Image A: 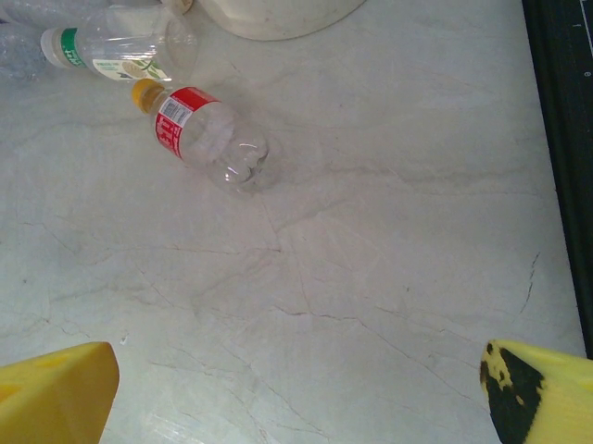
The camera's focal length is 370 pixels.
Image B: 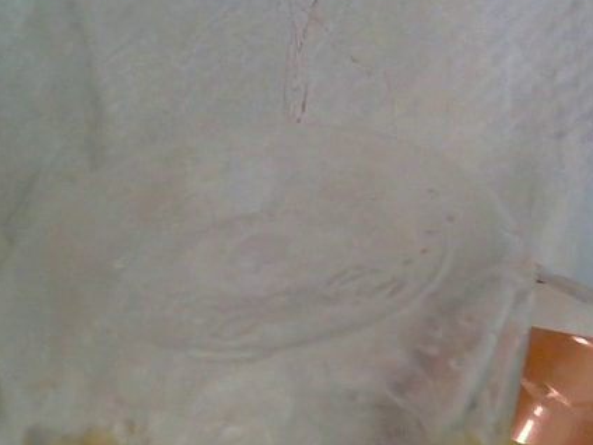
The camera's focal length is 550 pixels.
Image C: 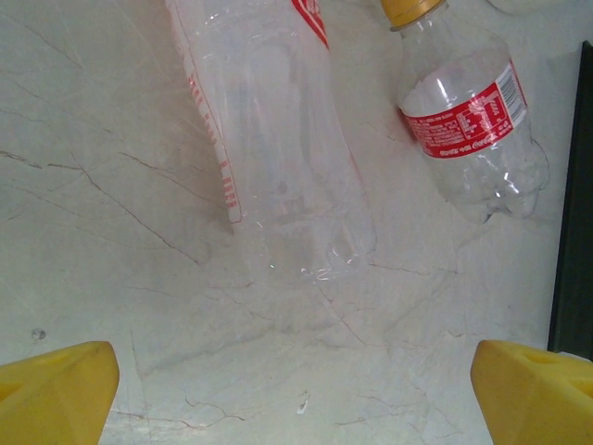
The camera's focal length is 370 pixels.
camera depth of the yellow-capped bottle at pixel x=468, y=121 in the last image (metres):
0.193
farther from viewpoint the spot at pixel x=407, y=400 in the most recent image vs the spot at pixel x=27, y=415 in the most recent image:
spot at pixel x=407, y=400 in the most recent image
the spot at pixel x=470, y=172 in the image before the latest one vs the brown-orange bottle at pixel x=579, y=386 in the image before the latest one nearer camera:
brown-orange bottle at pixel x=579, y=386 in the image before the latest one
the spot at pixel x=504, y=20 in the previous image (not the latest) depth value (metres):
0.177
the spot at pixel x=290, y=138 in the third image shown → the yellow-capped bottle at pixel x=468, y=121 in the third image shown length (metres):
0.120
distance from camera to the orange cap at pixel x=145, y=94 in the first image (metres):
0.334
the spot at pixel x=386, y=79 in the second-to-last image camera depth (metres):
0.145
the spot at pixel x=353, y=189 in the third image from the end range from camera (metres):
0.303
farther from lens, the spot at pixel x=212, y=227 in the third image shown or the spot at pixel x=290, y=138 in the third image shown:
spot at pixel x=212, y=227 in the third image shown
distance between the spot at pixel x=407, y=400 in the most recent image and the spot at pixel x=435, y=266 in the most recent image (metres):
0.098
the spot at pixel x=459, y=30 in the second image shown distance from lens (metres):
0.161
